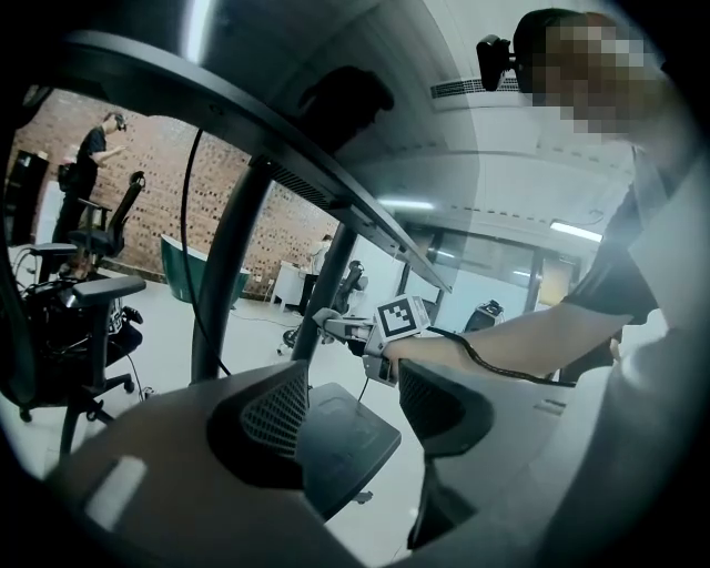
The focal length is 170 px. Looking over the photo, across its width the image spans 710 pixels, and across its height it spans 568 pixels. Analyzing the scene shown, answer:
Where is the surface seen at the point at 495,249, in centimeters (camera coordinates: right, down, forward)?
(283.8, -62.8, 281.3)

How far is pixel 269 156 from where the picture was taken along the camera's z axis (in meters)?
0.112

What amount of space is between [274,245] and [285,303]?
103.1cm

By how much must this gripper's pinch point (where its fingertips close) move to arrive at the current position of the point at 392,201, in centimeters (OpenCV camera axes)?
(3.6, -14.8, 7.9)

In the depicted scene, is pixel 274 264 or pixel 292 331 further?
pixel 274 264

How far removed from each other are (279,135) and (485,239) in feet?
13.292

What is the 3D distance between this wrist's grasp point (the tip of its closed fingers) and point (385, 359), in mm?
187

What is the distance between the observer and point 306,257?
3.300 meters

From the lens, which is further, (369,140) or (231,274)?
(231,274)

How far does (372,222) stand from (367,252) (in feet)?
12.100

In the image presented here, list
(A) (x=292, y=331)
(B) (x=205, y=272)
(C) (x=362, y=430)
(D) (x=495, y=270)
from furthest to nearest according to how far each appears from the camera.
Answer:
(D) (x=495, y=270) > (A) (x=292, y=331) > (C) (x=362, y=430) > (B) (x=205, y=272)

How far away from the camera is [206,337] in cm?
14.8

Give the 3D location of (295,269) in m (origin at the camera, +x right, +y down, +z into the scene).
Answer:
(-1.007, -0.183, 2.725)

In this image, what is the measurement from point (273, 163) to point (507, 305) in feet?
12.505

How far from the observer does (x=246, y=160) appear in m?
1.984

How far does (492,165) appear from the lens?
162.5 cm

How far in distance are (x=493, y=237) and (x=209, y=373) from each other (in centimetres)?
420.3

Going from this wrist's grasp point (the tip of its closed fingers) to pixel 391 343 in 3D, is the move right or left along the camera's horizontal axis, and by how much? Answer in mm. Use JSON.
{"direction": "right", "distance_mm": 49}

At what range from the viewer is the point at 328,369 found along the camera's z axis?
1558 millimetres

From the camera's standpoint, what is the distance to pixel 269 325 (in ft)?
6.611

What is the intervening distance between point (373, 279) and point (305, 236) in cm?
168.5

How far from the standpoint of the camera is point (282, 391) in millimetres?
62

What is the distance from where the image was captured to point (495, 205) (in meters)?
2.360

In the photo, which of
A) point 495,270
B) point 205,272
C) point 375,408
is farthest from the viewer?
point 495,270

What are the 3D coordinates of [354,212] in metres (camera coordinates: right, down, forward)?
(-0.001, -0.070, 0.167)

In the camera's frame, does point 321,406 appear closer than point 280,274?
Yes

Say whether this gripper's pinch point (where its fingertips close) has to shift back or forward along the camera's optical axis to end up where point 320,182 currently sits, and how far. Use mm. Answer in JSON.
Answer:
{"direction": "forward", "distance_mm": 29}
